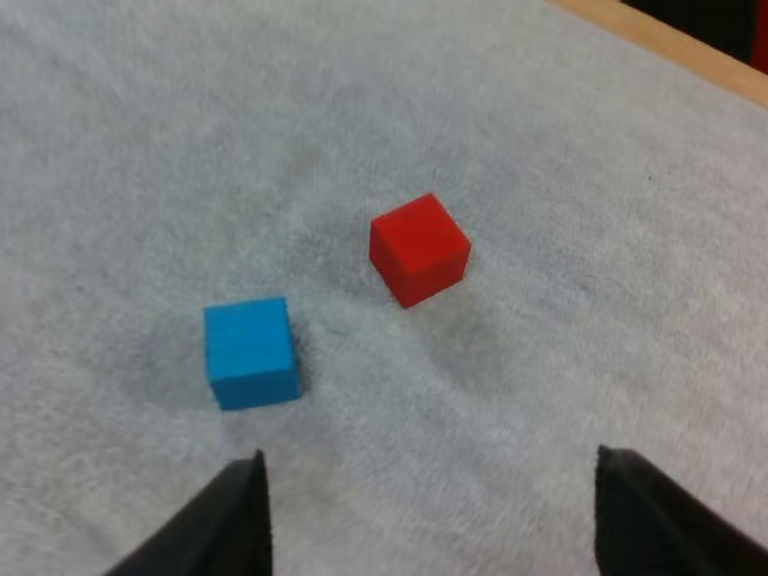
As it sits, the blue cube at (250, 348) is 42 millimeters tall.
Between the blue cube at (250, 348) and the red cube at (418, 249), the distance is 97 millimeters.
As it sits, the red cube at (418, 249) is 38 millimeters tall.
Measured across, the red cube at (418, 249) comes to 49 millimeters.
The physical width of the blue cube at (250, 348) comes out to 39 millimeters.
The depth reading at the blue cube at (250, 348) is 330 millimeters.
